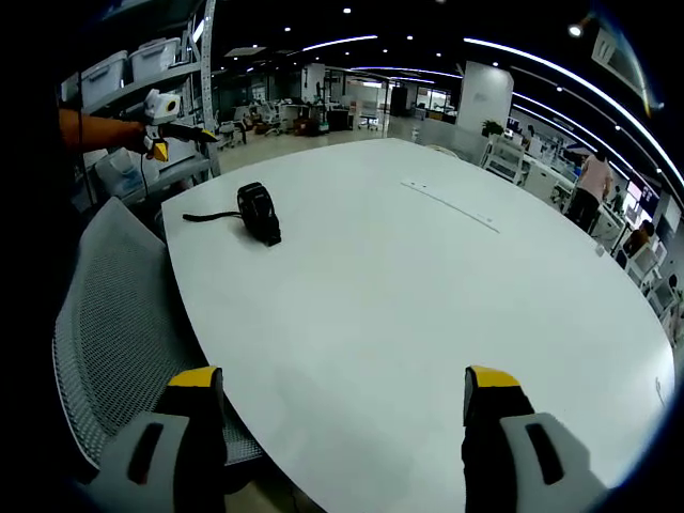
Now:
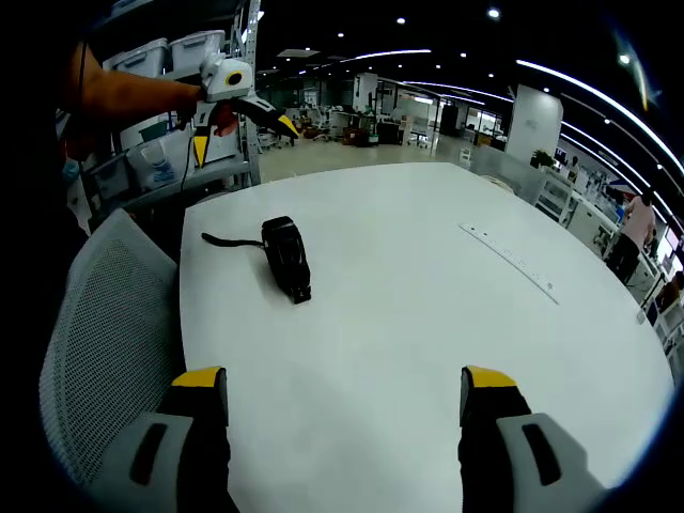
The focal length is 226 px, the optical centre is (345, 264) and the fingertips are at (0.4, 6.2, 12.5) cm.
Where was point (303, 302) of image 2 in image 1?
[276, 244]
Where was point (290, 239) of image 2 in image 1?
[261, 195]
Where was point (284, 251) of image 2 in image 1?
[258, 205]
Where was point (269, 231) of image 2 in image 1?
[244, 192]
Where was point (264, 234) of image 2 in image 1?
[240, 196]
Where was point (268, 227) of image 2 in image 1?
[243, 190]
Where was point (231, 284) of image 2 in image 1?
[215, 245]
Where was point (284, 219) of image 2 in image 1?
[256, 184]
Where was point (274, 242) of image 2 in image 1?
[248, 198]
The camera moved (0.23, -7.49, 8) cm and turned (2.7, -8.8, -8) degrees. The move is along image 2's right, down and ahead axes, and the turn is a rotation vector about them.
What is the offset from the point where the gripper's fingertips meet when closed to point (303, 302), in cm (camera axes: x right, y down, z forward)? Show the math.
Match in image 1: (276, 244)
Lens distortion: small
Without the rotation = (276, 244) rotated by (-2.7, 8.8, 8) degrees = (315, 248)
Disparity in y = 248 - 302 = -54 px
Pixels from centre = 248 - 264 = -16 px
Depth = (focal length × move down - pixels from centre × move ahead) / disparity = (226 × (-7.49) - (-16) × 8) / (-54) = (-1692.74 - (-128)) / (-54) = -1564.74 / (-54) = 29.0 cm
Right of the camera = (x - centre x) × depth / focal length = (303 - 345) × 29.0 / 226 = -5.4 cm
Down from the camera = (y - centre y) × depth / focal length = (302 - 264) × 29.0 / 226 = 4.9 cm
Offset = (right, down, depth) - fingertips = (-5.4, 4.9, 29.0) - (0.4, 6.2, 12.5) = (-5.8, -1.3, 16.5) cm
Would the fingertips close on that exact spot? no
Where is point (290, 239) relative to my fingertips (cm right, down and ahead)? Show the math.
Match in image 1: (261, 195)
Lens distortion: too large to triangulate
Depth by eye ≈ 27.2 cm
Right of the camera ≈ -6.8 cm
Down from the camera ≈ -3.0 cm
Offset = (right, down, depth) - fingertips = (-6.8, -3.0, 27.2) - (0.4, 6.2, 12.5) = (-7.2, -9.2, 14.7) cm
Would the fingertips close on that exact spot? no
